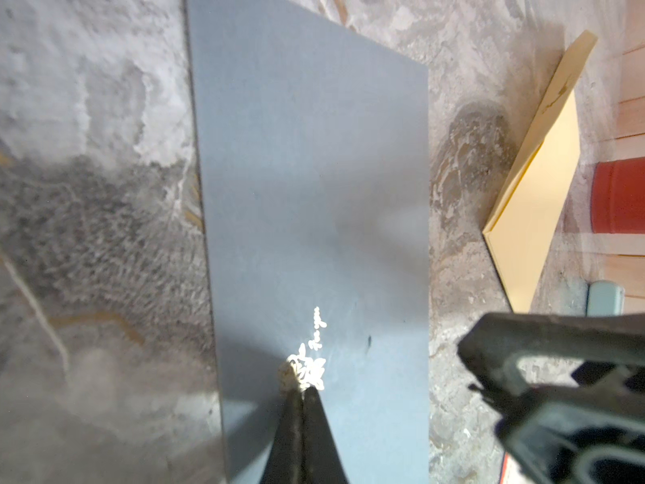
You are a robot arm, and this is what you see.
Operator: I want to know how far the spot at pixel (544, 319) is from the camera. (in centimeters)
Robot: Approximately 7.0 cm.
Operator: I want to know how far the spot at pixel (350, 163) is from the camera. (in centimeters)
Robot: Approximately 10.7 cm.
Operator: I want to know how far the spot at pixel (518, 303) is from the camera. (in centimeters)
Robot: Approximately 22.6 cm.
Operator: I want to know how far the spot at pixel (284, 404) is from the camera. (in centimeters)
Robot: Approximately 9.3 cm.
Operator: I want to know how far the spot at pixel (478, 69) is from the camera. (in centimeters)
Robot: Approximately 16.7 cm.
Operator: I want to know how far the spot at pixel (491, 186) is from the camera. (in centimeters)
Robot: Approximately 18.7 cm.
